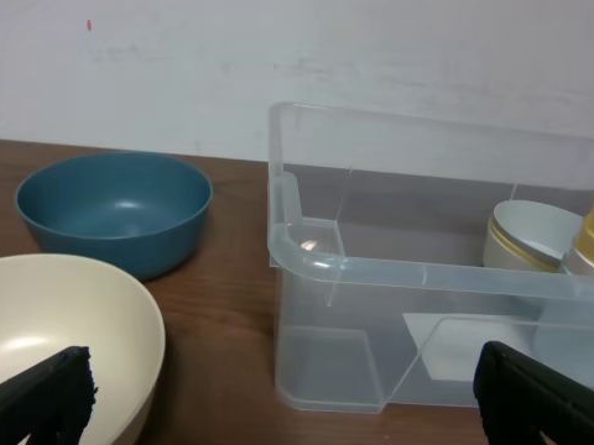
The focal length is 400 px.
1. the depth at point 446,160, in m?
0.453 metres
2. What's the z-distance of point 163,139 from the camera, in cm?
58.3 centimetres
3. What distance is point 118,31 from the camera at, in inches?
19.8 inches
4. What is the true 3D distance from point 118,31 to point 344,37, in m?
0.294 metres
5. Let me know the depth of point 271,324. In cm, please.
33.3 centimetres
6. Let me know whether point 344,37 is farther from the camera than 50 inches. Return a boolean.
false
